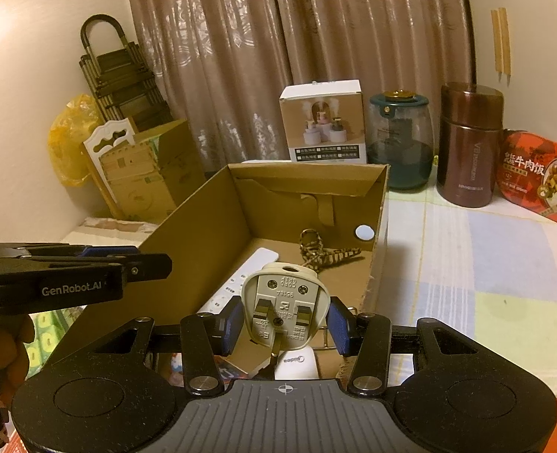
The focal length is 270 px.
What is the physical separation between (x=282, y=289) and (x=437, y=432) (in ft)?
0.34

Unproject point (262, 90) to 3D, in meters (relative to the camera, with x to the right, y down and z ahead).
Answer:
(-0.089, -0.741, 1.390)

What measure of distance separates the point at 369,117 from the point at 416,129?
0.261ft

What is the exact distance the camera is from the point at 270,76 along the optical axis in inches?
52.46

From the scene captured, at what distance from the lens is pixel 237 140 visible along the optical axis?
1663 mm

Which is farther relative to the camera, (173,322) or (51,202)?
(51,202)

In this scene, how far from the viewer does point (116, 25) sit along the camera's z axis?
128.7 cm

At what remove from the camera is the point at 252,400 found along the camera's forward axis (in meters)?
0.05

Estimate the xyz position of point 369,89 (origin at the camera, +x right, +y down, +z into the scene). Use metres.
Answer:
(0.433, -0.663, 1.182)

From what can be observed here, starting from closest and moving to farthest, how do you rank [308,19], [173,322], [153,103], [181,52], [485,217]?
1. [173,322]
2. [485,217]
3. [308,19]
4. [181,52]
5. [153,103]

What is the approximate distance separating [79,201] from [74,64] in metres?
0.85

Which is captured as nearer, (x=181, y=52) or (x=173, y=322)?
(x=173, y=322)

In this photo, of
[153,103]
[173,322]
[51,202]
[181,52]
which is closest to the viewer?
[173,322]

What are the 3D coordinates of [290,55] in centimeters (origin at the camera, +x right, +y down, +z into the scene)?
(5.3, -82.1, 115.5)

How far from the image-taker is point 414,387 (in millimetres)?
50

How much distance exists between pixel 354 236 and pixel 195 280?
0.21 meters

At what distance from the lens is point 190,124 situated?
5.482ft

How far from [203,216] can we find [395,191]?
0.33 metres

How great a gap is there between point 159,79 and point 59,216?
1093 mm

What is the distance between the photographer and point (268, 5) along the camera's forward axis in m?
1.04

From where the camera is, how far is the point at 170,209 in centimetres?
112.4

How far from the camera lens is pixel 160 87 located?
162.3cm

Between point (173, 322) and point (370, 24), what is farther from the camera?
point (370, 24)
